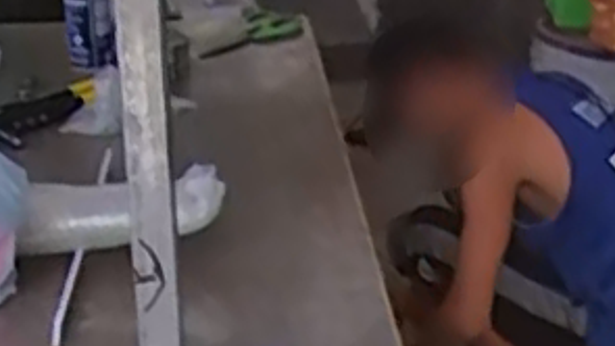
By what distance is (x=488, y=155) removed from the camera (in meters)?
1.883

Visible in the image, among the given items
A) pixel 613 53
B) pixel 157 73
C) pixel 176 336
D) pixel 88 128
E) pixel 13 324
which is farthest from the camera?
pixel 613 53

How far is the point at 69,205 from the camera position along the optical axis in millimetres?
1104

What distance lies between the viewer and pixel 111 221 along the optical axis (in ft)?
3.542

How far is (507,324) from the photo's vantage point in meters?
1.826

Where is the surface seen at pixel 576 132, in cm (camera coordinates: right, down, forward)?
(42.9, -6.5, 190.5)

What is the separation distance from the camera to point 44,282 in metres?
1.108

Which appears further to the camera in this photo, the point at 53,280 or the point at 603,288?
the point at 603,288

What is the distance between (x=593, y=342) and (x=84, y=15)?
0.968 metres

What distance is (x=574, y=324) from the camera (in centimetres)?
191.1

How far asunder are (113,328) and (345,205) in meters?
0.287

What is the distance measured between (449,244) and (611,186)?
27.7cm

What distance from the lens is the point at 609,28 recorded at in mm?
2527

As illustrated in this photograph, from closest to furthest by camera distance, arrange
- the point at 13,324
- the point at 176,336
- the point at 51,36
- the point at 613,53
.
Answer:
the point at 176,336
the point at 13,324
the point at 51,36
the point at 613,53

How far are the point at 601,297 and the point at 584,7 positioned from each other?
0.922m

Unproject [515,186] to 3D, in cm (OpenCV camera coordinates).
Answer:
(32.9, 2.2, 187.5)

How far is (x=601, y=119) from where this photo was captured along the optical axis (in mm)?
1914

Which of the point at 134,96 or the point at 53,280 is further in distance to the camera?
the point at 53,280

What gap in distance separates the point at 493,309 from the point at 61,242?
2.867ft

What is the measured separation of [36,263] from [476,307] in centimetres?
88.7

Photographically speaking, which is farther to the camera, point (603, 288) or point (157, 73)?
point (603, 288)

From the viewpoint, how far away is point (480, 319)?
1.818 meters

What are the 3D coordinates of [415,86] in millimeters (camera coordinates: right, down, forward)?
(202, -162, 2202)
